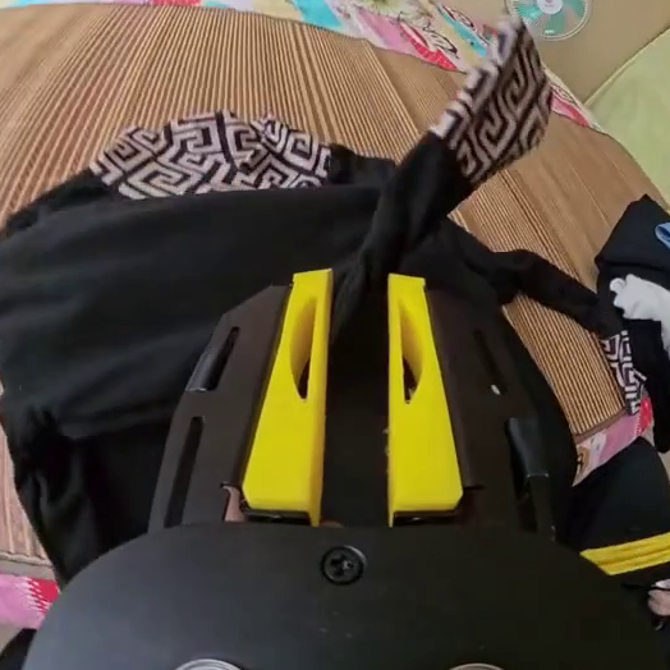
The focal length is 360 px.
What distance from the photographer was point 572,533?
42.1 centimetres

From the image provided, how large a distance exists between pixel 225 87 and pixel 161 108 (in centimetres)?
10.2

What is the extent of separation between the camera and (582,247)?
528 mm

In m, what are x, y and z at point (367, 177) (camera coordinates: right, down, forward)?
(0.036, -0.179, 0.382)

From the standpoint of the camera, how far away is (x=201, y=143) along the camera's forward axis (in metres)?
0.32

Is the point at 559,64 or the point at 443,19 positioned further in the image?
the point at 559,64

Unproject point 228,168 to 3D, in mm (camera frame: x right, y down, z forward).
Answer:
(-108, -161, 322)

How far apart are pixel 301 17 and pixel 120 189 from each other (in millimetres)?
654

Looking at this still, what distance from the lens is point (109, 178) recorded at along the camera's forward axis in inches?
10.62

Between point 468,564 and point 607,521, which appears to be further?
point 607,521

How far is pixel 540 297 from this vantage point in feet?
1.34

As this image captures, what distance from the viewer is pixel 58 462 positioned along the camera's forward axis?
0.18m

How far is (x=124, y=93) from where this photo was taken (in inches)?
13.56

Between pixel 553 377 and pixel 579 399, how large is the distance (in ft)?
0.16

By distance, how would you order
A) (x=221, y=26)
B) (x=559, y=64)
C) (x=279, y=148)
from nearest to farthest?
(x=279, y=148), (x=221, y=26), (x=559, y=64)

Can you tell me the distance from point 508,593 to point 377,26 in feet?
3.62

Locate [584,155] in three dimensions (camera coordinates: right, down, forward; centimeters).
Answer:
(69.5, -48.0, 76.5)

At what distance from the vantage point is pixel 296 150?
36.0cm

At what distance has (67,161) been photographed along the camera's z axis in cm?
28.5

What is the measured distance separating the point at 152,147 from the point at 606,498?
0.71 meters

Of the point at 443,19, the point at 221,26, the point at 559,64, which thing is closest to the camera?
the point at 221,26

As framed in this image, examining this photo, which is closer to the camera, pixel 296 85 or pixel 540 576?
pixel 540 576

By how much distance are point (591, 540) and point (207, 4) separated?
114.8 cm
